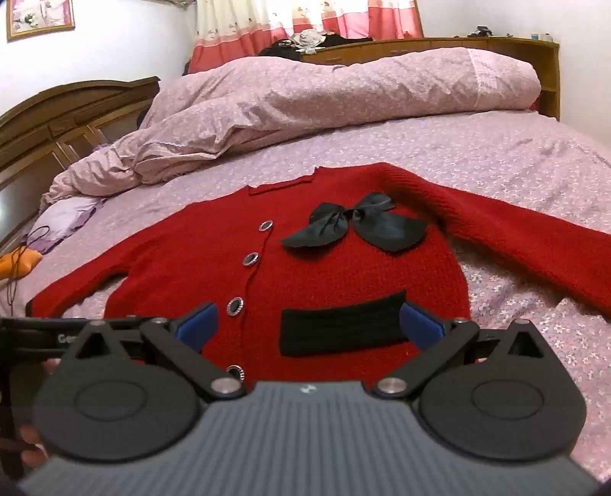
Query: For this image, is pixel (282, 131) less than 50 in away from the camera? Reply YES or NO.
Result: YES
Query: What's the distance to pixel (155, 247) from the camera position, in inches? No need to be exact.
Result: 16 in
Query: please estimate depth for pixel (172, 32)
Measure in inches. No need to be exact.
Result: 80 in
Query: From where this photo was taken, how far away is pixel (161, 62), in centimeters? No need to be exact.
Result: 194 cm
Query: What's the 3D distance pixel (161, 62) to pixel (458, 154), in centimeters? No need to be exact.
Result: 257 cm
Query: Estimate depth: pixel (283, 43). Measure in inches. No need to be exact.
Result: 87 in
